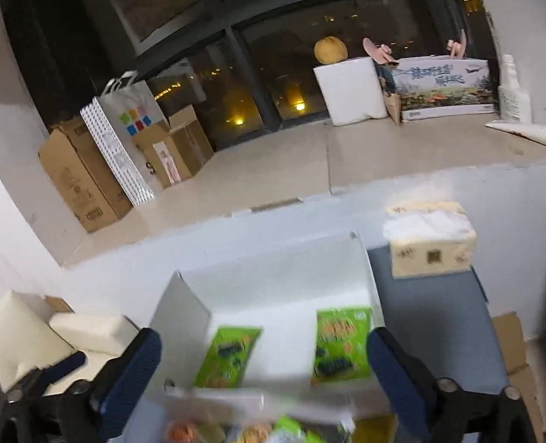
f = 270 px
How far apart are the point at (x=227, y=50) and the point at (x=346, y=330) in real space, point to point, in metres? Roughly 0.907 metres in a straight line.
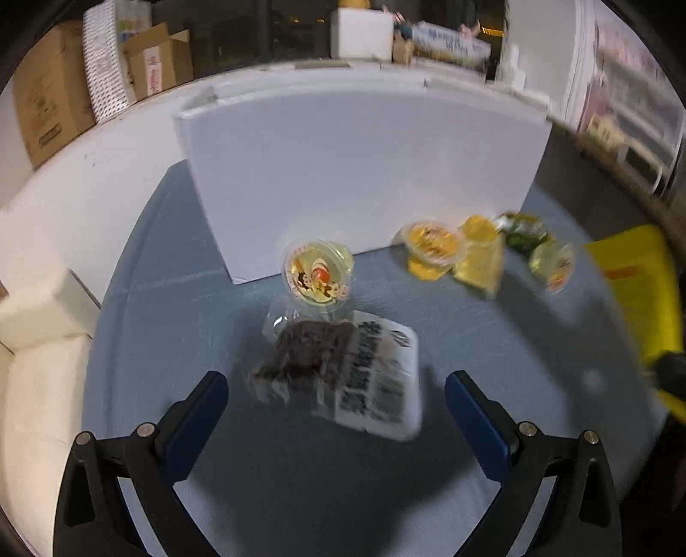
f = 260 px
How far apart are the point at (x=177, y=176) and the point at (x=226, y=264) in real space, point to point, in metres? Roughly 0.262 metres in a straight line.
